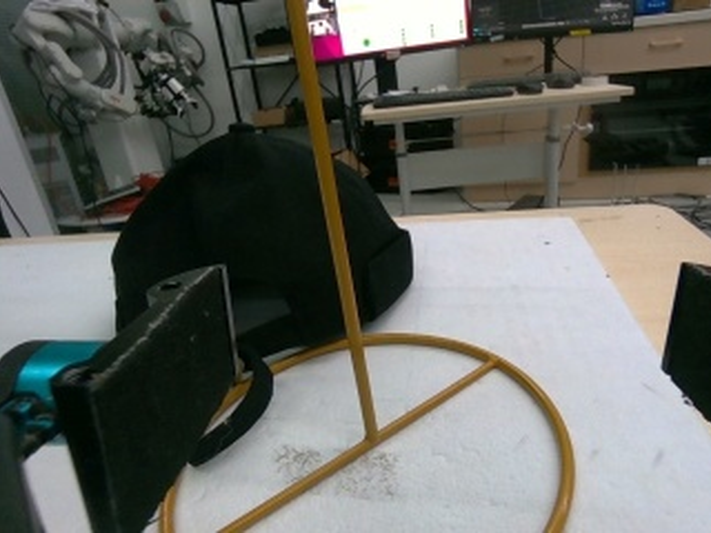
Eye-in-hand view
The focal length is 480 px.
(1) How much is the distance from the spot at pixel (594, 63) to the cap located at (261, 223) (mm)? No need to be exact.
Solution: 2457
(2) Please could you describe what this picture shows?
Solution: A black cap sits on a white-covered table behind a gold-coloured stand with a round base, between dark gripper jaws, with a robot arm, monitors and a desk in the background.
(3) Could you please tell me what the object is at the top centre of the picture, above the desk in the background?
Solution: A monitor screen
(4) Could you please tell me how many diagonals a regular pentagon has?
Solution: A regular pentagon has five diagonals.
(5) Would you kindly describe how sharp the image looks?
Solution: Slightly soft and grainy
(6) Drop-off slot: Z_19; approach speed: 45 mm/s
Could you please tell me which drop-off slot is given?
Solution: The drop-off slot given is Z_19.
